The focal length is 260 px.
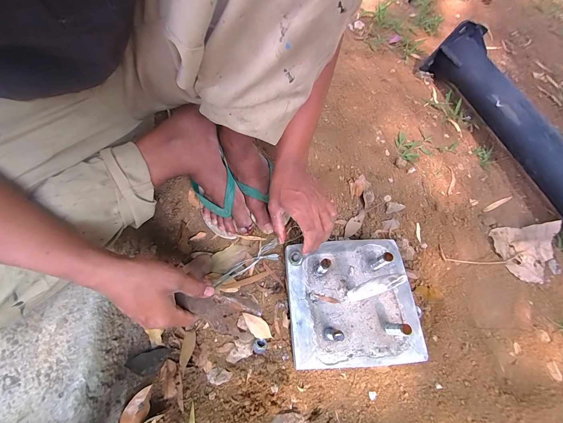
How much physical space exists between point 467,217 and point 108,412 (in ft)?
2.598

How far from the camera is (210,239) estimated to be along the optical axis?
52.9 centimetres

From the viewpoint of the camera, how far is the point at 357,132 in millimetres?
639

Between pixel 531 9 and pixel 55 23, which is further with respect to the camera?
pixel 531 9

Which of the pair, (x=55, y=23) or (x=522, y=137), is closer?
(x=55, y=23)

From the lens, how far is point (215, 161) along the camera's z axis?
45.3 cm

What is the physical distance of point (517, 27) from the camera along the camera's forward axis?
1.041m

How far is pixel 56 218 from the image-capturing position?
29.8cm

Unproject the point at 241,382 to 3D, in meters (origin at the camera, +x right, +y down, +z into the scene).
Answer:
(-0.072, 0.301, 0.451)

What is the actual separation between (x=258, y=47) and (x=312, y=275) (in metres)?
0.346

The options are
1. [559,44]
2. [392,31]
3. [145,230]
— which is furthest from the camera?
[559,44]

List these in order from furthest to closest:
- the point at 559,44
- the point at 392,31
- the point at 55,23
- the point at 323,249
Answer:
the point at 559,44 → the point at 392,31 → the point at 323,249 → the point at 55,23

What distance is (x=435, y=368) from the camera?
47.8 centimetres

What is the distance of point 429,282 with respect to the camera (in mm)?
539

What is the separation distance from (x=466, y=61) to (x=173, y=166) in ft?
2.614

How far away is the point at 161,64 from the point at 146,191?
18.3cm

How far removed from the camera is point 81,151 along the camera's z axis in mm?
349

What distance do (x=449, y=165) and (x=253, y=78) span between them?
642mm

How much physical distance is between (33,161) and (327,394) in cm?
54.1

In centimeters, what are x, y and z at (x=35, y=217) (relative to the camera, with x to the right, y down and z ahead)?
(-26.8, 0.7, 27.7)

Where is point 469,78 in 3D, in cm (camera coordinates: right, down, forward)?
(50.6, -35.8, 68.8)

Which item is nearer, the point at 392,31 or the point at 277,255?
the point at 277,255

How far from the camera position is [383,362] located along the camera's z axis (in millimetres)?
394
